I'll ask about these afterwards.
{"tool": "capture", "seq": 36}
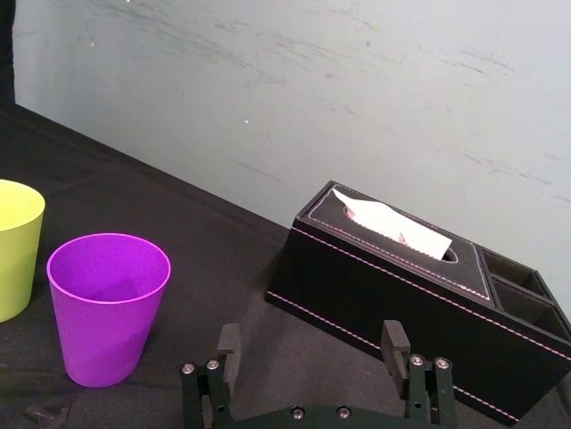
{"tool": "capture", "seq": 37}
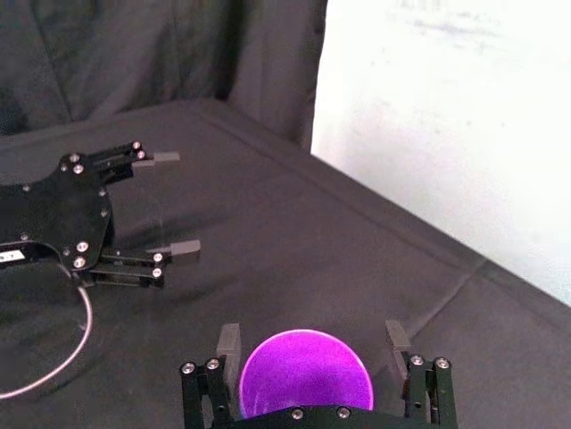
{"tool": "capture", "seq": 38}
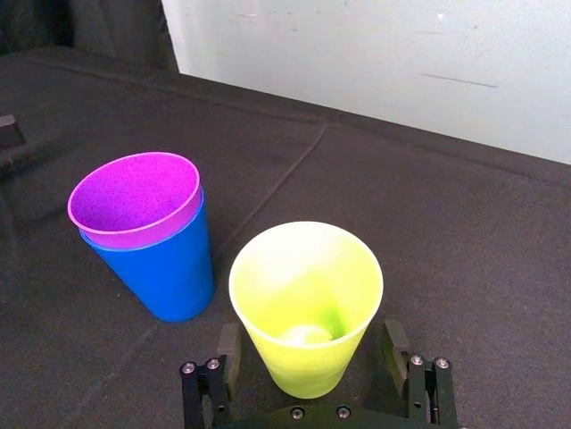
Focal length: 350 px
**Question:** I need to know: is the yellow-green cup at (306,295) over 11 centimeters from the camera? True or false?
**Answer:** True.

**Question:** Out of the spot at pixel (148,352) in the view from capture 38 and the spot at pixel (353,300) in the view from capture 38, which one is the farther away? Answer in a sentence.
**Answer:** The spot at pixel (148,352) in the view from capture 38 is the more distant one.

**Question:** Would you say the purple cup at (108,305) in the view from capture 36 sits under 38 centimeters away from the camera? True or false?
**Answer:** True.

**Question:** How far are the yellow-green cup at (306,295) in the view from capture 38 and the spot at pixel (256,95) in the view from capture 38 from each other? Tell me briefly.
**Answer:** ~33 centimeters

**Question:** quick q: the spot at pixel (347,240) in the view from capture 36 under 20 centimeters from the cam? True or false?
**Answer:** False.

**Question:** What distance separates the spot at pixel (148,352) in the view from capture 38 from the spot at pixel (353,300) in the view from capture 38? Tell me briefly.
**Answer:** Estimated: 13 centimeters.

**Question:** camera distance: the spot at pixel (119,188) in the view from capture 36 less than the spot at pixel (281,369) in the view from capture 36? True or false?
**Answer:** False.

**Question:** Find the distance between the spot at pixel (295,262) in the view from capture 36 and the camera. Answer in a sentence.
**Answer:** The spot at pixel (295,262) in the view from capture 36 sits about 31 centimeters away.

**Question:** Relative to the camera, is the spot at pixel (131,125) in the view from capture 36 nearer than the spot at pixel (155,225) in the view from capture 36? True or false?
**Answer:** False.

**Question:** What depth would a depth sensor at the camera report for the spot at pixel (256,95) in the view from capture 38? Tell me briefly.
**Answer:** Roughly 45 centimeters.

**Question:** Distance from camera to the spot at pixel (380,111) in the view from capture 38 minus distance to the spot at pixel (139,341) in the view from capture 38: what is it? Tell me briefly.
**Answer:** Roughly 46 centimeters farther from the camera.

